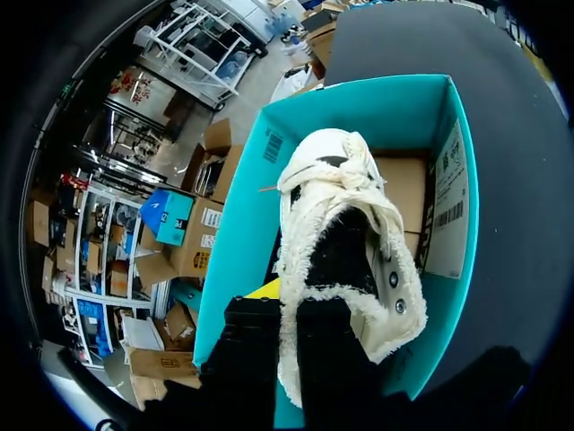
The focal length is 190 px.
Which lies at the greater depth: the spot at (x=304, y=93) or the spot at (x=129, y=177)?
the spot at (x=129, y=177)
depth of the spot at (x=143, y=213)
984 mm
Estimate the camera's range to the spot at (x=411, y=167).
217 mm
